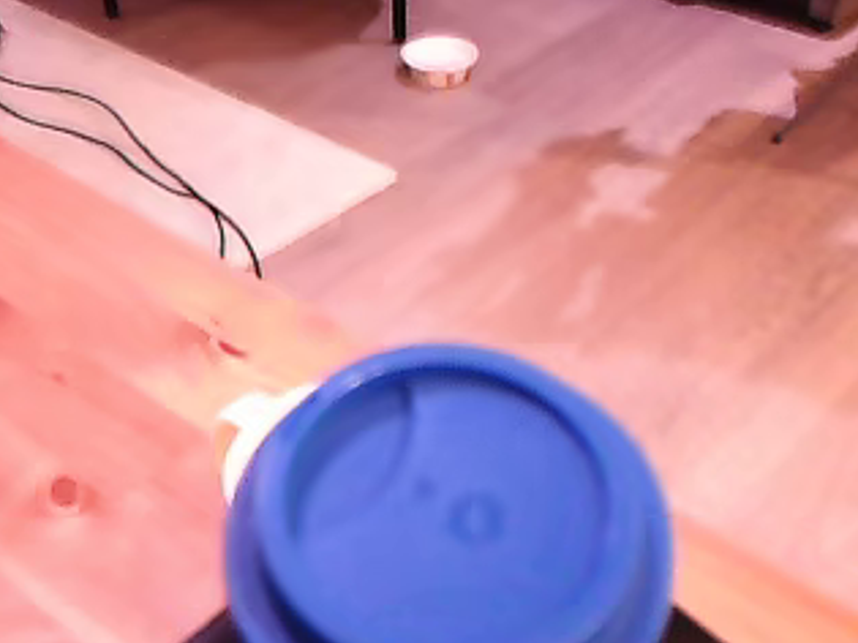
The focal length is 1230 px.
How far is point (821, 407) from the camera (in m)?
1.546
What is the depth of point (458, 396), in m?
0.102
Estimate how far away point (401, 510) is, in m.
0.094
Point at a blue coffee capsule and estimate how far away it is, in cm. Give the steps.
Location: (448, 546)
Edge pixels: (227, 551), (671, 551)
Size in pixels = 671 - 227 = 444 px
Physical size ~ 3.5 cm
Distance = focal length * physical size / size in pixels = 1230 * 3.5 / 444 = 9.7 cm
